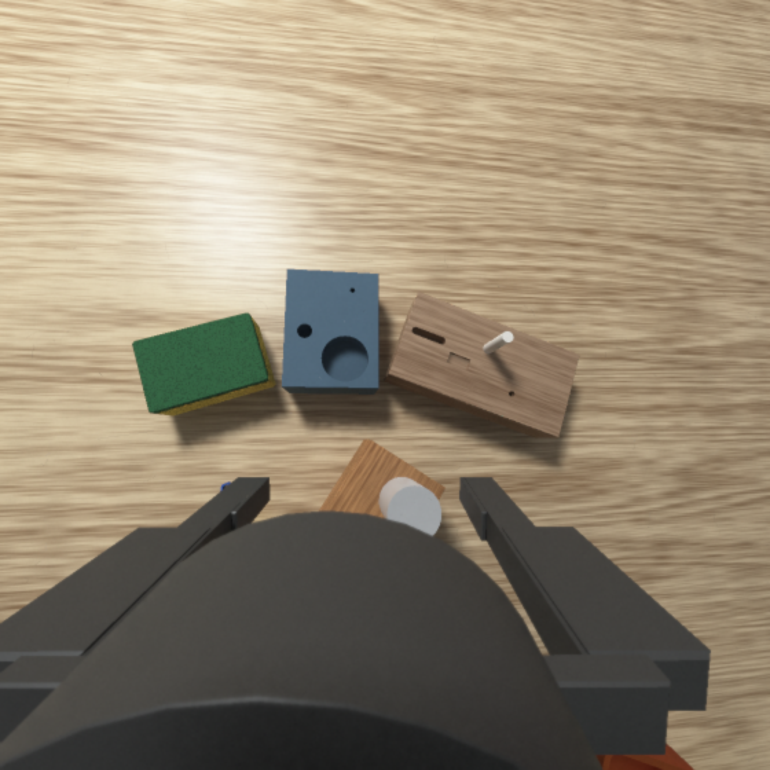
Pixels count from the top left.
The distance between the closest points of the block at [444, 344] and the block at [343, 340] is 0.9 cm.
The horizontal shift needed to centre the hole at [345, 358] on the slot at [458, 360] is 9.8 cm.
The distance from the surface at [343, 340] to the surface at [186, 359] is 12.5 cm.
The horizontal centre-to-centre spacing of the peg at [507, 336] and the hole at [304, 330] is 15.8 cm.
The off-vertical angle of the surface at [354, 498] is 90°.
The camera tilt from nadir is 11°.
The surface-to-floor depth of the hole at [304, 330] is 1.6 cm.
